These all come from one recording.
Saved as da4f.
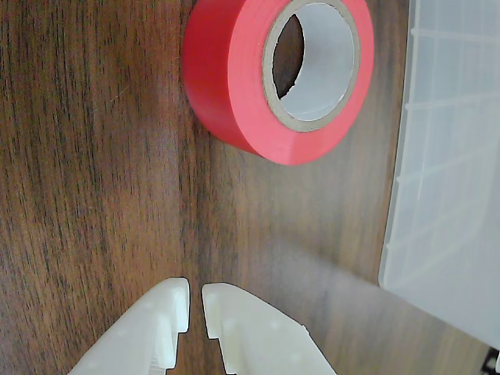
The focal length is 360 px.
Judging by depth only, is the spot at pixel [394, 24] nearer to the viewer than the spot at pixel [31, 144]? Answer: no
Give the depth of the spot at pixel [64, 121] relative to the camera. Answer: about 11cm
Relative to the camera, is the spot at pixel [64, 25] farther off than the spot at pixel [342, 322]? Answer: no
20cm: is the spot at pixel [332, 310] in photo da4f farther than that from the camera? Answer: yes
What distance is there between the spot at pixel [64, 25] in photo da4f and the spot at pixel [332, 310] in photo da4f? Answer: about 24cm
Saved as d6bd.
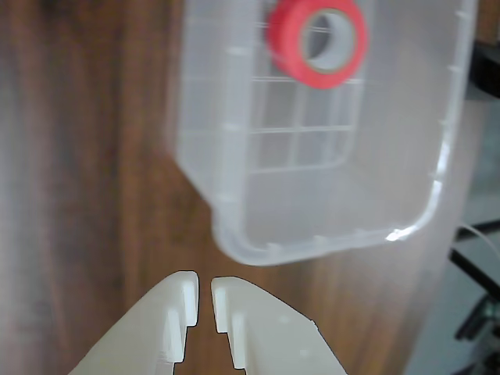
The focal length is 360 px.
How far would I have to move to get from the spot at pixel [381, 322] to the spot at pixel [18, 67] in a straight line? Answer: about 48cm
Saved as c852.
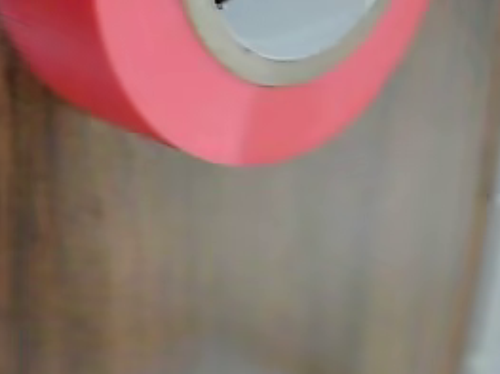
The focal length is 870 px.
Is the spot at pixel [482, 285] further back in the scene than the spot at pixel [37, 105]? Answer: yes
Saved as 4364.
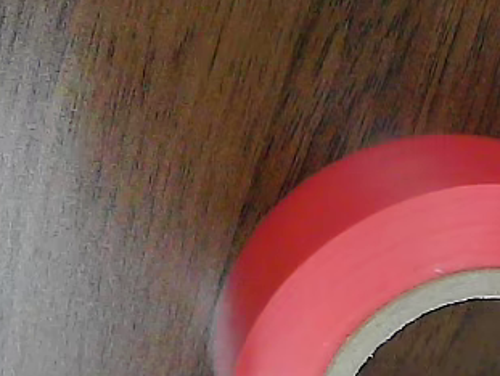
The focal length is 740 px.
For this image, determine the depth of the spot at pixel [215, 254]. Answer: about 17cm
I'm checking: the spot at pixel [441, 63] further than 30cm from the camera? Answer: no
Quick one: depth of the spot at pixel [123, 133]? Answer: about 16cm
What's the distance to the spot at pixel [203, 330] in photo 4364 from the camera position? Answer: about 17cm
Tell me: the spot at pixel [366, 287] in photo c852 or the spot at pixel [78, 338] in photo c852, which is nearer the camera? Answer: the spot at pixel [78, 338] in photo c852
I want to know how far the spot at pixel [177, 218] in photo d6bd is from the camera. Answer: about 28cm
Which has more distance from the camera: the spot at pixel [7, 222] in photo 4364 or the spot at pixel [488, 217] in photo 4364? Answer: the spot at pixel [7, 222] in photo 4364
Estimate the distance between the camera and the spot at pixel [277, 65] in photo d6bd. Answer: about 26cm
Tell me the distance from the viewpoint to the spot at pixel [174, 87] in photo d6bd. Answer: about 24cm
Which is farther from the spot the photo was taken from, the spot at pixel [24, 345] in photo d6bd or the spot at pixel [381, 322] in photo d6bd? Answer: the spot at pixel [381, 322] in photo d6bd
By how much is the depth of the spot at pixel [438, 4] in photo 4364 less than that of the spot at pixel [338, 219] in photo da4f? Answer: 6cm
